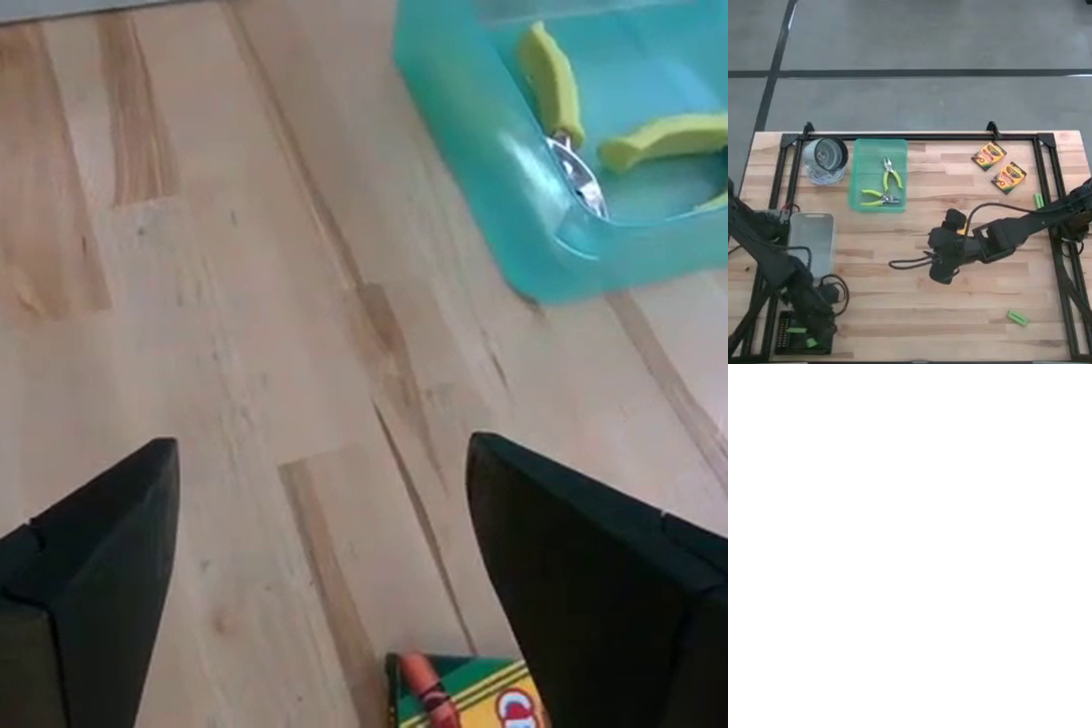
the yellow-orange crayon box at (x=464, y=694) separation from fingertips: 13.9 centimetres
